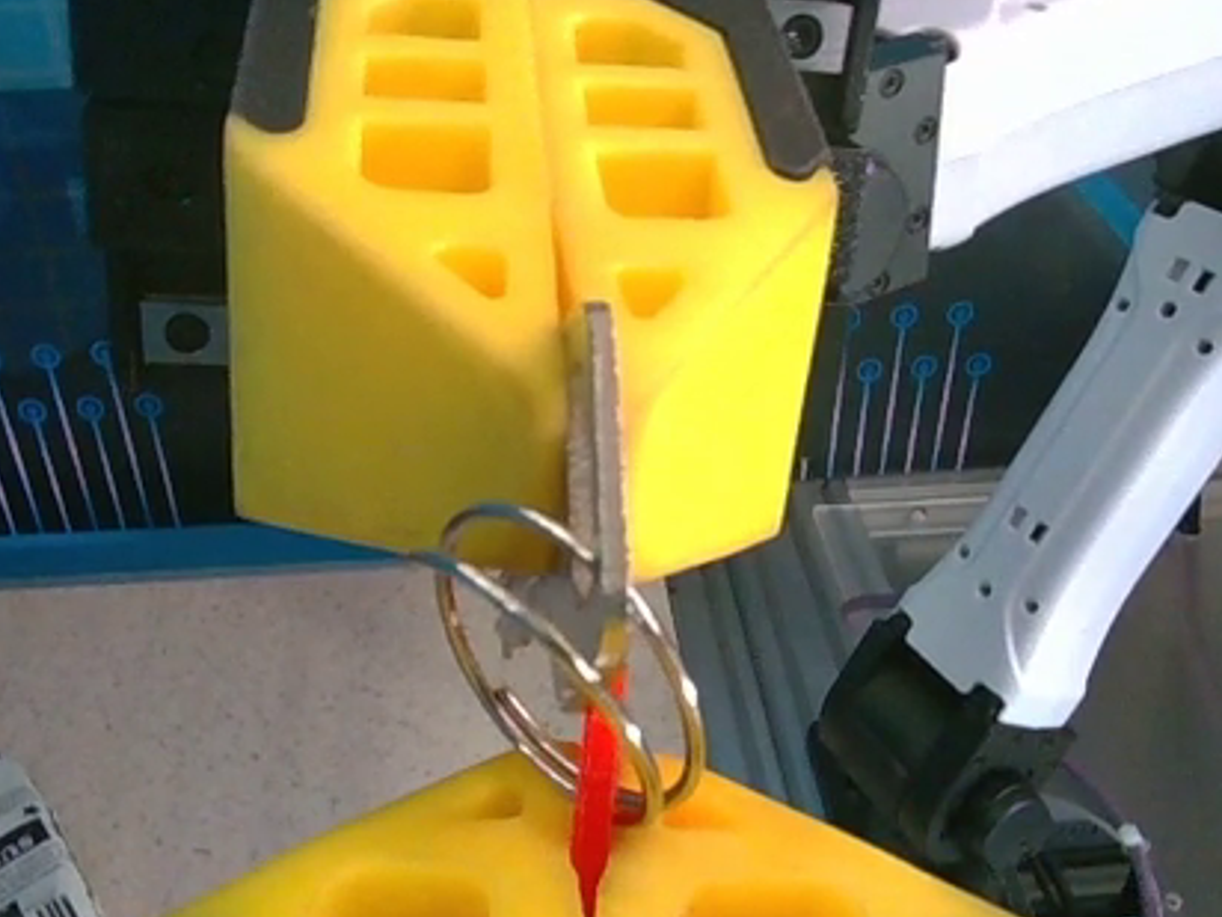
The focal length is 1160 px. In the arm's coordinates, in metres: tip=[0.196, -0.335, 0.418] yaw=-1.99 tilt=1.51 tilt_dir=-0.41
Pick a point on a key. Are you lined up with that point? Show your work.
Key: pixel (600, 443)
Where the gripper would land, going straight down: (590, 820)
Offset right in the picture ≈ 0.002 m
Offset up in the picture ≈ -0.004 m
Picture right, in the arm's axes = (cos(yaw), sin(yaw)) = (cos(-1.99), sin(-1.99)) = (-0.407, -0.913)
Picture up, in the arm's axes = (-sin(yaw), cos(yaw)) = (0.913, -0.407)
Move = offset right × picture right + offset up × picture up = 0.002 × (-0.407, -0.913) + (-0.004) × (0.913, -0.407) = (-0.004, 0.000) m
Goal = tip + move = (0.196, -0.335) + (-0.004, 0.000) = (0.192, -0.335) m
Length of the move = √((-0.004)² + 0.000²) = 0.004 m
Lined up (within 0.02 m)? 0.004 < 0.02, so yes
